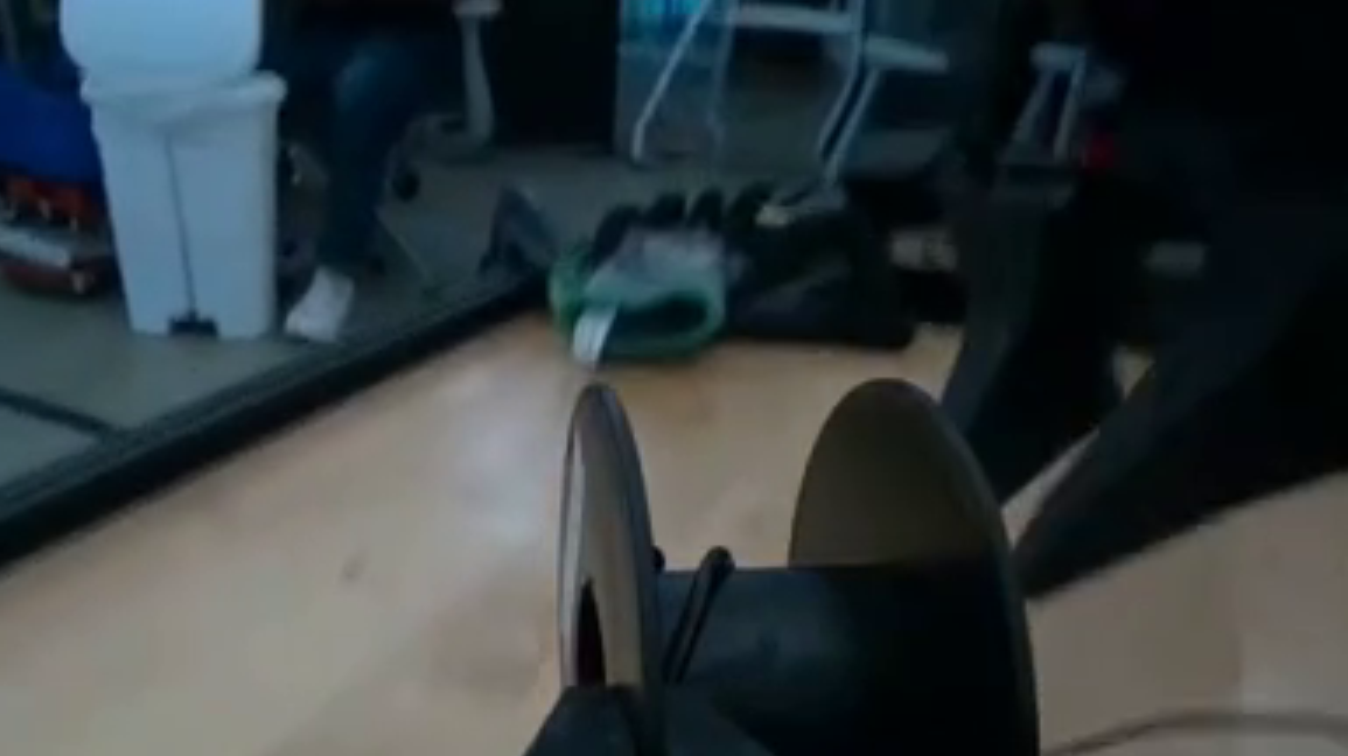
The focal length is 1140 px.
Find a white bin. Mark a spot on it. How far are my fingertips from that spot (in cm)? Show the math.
Where the fingertips would meet: pixel (651, 739), depth: about 11.0 cm
White bin: pixel (183, 141), depth: about 262.1 cm
Ahead = object depth - fingertip depth = 262.1 - 11.0 = 251.1 cm
Right of the fingertips: about -85.2 cm
Down from the fingertips: about -94.6 cm
Distance = sqrt(ahead^2 + right^2 + down^2) = sqrt(251.1^2 + (-85.2)^2 + (-94.6)^2) = 281.5 cm
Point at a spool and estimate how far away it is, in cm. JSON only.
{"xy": [856, 652], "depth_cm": 13.9}
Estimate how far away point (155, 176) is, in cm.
267.0
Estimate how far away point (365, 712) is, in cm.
29.6
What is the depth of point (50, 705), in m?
0.294
